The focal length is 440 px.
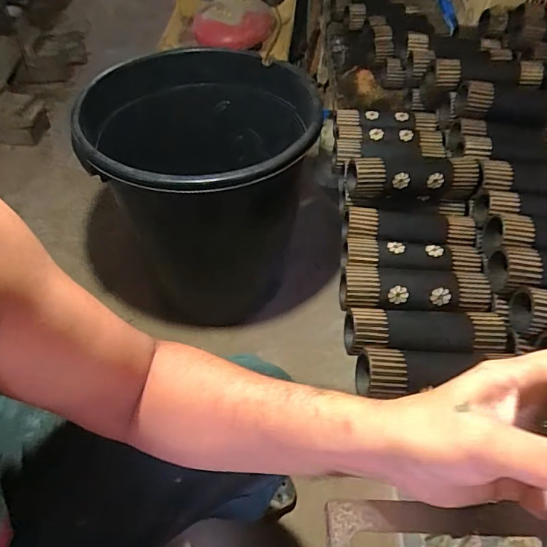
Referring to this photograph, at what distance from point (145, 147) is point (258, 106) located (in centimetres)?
38.5

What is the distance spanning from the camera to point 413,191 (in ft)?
2.04

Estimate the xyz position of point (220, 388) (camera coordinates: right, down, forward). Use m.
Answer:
(-0.040, 0.087, 0.329)

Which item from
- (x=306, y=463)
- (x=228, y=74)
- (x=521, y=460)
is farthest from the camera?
(x=228, y=74)

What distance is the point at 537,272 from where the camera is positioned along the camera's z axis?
512 mm

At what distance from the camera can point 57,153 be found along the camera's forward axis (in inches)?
63.53

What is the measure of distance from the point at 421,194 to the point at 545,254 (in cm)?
17.8

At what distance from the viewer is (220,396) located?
326 millimetres

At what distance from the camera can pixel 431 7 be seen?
112.0 cm

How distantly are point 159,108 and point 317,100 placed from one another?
487 millimetres

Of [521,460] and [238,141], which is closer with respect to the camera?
[521,460]

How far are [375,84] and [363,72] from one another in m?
0.05

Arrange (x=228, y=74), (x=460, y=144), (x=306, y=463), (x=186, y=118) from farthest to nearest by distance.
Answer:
(x=186, y=118), (x=228, y=74), (x=460, y=144), (x=306, y=463)

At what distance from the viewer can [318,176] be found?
1.54 metres

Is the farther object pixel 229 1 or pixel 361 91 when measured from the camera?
pixel 229 1

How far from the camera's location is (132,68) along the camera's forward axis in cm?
103.9

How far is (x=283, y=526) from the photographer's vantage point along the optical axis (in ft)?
2.80

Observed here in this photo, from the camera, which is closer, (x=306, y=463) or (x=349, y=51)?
(x=306, y=463)

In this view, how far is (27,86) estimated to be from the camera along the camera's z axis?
5.641ft

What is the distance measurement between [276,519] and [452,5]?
1.29 m

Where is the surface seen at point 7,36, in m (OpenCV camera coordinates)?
(-0.989, -0.878, 1.617)

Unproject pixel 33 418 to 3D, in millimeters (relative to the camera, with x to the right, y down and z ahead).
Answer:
(-245, 148, 443)

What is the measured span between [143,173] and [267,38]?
0.74 meters
